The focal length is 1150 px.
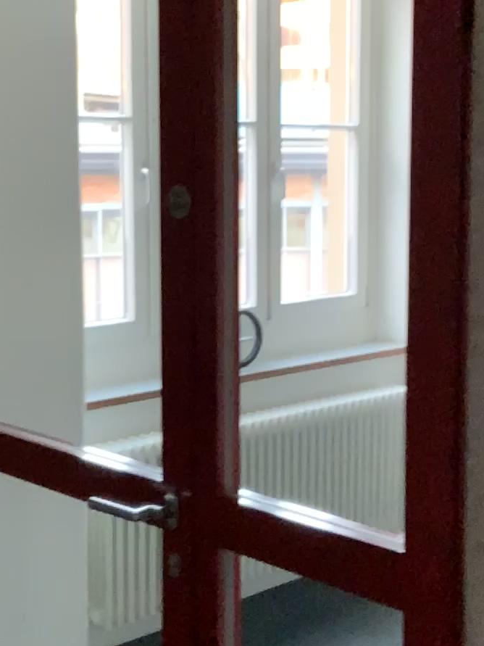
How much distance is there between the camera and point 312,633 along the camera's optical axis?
13.3 ft

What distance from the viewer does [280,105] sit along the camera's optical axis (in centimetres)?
470

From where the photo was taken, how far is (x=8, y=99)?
3.13 meters

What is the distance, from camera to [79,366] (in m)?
3.59

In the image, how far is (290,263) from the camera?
16.0ft

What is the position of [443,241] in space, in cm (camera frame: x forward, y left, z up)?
(161, -28, 11)

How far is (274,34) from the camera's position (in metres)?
4.68

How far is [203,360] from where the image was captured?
1982 millimetres

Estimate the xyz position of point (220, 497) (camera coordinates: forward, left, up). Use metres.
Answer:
(2.00, 0.04, -0.30)

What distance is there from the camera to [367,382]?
472 cm

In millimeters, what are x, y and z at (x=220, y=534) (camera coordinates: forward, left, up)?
(1968, 36, -360)

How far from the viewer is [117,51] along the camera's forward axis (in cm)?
420
